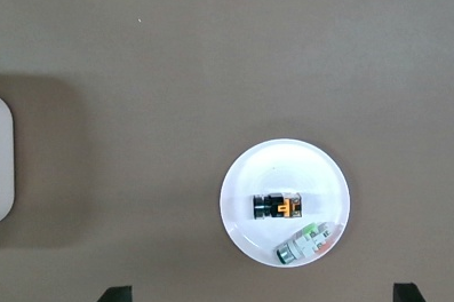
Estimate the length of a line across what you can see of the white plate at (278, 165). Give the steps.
Actual size: about 18.5 cm
Opposite edges: (220, 203), (349, 203)
Size in pixels = 349 - 220 = 129 px
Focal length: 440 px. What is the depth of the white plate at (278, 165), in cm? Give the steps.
Distance = focal length * actual size / size in pixels = 440 * 18.5 / 129 = 63.1 cm
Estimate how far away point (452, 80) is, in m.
0.63
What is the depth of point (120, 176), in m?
0.65
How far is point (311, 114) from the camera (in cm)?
63.9
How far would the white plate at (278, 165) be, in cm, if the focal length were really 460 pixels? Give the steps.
Distance = focal length * actual size / size in pixels = 460 * 18.5 / 129 = 66.0 cm
